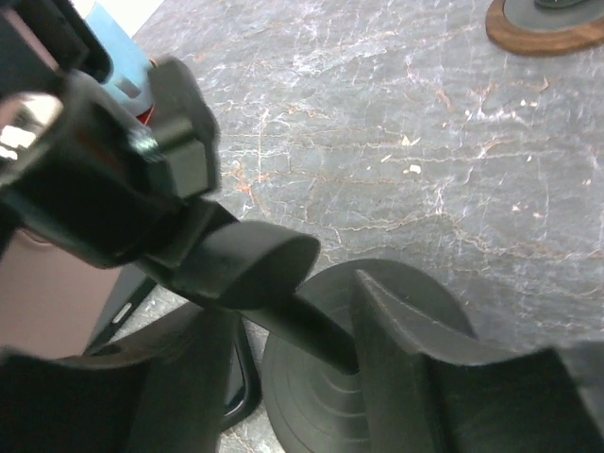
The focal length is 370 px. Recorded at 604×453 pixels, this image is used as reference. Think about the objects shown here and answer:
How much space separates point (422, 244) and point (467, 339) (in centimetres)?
13.2

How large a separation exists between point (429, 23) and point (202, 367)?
31.8 centimetres

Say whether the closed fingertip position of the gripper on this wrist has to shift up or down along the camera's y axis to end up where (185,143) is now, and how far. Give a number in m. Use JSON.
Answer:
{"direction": "up", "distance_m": 0.034}

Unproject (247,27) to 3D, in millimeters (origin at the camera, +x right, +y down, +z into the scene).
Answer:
(-64, -242, 444)

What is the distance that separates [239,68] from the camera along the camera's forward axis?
40.3 cm

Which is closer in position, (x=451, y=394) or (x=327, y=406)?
(x=451, y=394)

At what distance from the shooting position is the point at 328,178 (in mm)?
265

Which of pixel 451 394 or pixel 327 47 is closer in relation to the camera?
pixel 451 394

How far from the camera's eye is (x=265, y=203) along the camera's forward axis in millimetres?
282

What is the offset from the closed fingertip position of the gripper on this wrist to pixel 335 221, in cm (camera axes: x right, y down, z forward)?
(2.5, -2.5, 9.5)

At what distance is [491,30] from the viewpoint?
25.6cm

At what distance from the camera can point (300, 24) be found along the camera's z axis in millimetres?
390

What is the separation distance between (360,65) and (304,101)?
0.056 m

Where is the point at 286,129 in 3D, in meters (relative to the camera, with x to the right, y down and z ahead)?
(-0.012, -0.083, 0.314)

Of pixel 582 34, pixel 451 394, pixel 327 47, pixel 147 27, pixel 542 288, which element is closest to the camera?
pixel 451 394

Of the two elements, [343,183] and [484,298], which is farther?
[343,183]

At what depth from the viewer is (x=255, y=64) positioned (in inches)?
15.45

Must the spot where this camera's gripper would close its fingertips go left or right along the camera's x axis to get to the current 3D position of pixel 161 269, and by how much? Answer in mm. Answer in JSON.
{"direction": "left", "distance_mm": 24}

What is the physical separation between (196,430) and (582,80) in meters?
0.264

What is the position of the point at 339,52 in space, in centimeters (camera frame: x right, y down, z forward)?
(3.6, -15.9, 33.4)

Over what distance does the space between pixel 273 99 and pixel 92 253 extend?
0.310 meters

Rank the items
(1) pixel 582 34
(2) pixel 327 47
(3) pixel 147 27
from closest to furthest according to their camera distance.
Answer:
1. (1) pixel 582 34
2. (2) pixel 327 47
3. (3) pixel 147 27

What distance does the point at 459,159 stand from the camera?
224 mm

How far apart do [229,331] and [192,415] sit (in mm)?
40

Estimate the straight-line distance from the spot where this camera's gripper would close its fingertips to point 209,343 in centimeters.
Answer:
6.1

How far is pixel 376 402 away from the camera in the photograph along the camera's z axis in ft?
0.321

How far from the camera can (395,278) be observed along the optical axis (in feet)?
0.636
